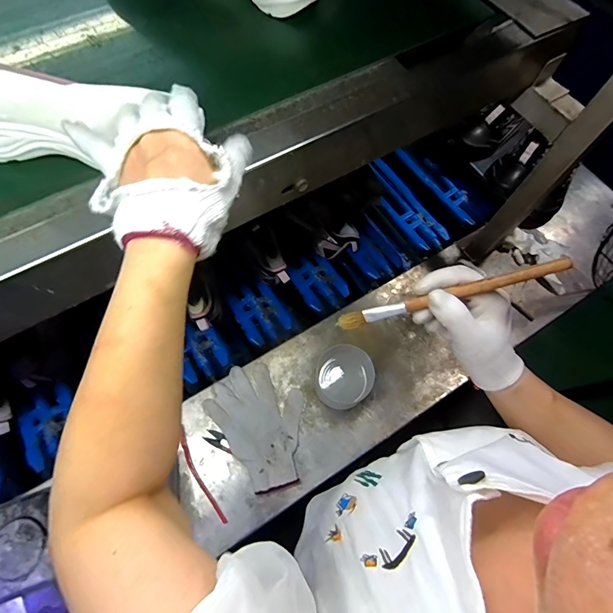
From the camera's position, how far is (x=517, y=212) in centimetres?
66.5

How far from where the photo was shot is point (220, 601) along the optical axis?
6.07 inches

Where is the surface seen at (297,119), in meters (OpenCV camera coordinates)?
(-0.009, -0.193, 0.370)

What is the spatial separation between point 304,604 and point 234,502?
0.423 m

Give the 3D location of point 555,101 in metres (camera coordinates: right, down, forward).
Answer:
(0.356, -0.294, 0.515)

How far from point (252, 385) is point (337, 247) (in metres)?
0.339

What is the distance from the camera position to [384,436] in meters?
0.615

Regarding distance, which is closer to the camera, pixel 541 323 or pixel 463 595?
pixel 463 595

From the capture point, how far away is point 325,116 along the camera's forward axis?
37.5 cm

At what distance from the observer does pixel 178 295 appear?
0.271m

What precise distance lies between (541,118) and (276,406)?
24.09 inches

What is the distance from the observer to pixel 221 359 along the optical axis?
70.5 centimetres

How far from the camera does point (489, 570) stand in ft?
0.668

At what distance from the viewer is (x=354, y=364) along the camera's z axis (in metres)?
0.624

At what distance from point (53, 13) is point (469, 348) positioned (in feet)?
1.982

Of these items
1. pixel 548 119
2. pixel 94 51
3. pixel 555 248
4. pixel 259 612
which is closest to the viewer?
pixel 259 612

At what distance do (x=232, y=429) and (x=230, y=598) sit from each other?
18.41 inches

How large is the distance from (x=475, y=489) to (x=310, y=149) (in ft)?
1.092

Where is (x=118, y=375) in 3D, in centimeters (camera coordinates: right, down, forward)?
(-12.8, 4.7, 24.4)

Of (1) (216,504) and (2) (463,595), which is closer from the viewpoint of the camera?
(2) (463,595)

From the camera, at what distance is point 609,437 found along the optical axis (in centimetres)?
34.5

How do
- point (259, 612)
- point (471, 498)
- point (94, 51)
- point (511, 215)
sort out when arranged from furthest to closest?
point (511, 215)
point (94, 51)
point (471, 498)
point (259, 612)

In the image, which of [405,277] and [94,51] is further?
[405,277]
